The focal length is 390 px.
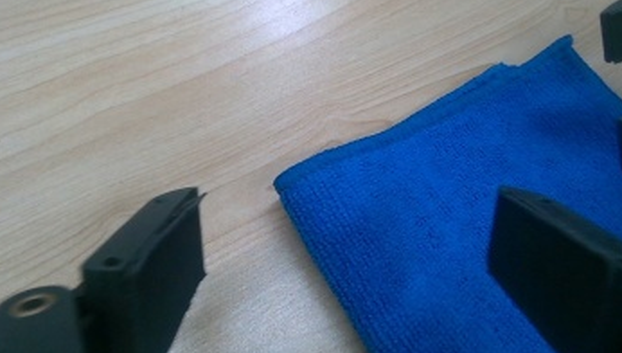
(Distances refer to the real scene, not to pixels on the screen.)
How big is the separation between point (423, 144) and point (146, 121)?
0.369 feet

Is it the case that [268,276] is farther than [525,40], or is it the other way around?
[525,40]

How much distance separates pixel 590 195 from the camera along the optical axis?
15.1cm

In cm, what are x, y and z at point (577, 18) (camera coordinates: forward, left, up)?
(22.4, -15.1, 8.9)

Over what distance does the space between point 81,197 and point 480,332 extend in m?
0.14

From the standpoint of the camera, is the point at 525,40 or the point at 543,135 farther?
the point at 525,40

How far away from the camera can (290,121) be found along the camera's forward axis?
16.4 cm

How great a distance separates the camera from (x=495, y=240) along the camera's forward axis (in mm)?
92

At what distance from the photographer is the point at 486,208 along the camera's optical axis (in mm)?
141

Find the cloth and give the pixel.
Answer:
[479, 269]

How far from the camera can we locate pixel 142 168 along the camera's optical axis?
5.74 inches

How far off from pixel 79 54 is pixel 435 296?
0.17m

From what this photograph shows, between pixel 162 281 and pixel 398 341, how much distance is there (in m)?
0.07

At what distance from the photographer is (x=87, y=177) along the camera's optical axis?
0.14 metres

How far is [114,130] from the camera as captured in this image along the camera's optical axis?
0.500ft

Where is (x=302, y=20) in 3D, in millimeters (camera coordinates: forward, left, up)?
(197, 4, 78)

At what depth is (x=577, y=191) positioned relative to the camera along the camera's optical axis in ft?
0.50

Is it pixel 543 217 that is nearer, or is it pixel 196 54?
pixel 543 217
